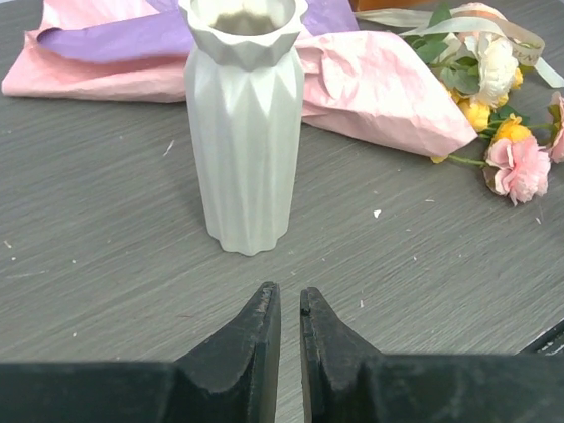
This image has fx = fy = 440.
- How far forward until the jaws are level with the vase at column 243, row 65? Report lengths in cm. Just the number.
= 15.1
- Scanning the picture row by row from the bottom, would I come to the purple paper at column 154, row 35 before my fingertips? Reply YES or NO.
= NO
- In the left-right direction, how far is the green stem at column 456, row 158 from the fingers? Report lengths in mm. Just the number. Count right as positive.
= 190
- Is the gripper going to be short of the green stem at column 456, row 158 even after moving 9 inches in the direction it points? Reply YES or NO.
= YES
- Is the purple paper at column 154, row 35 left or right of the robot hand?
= left
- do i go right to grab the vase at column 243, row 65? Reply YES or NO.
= NO
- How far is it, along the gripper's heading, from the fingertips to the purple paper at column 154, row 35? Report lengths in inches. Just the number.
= 16.2
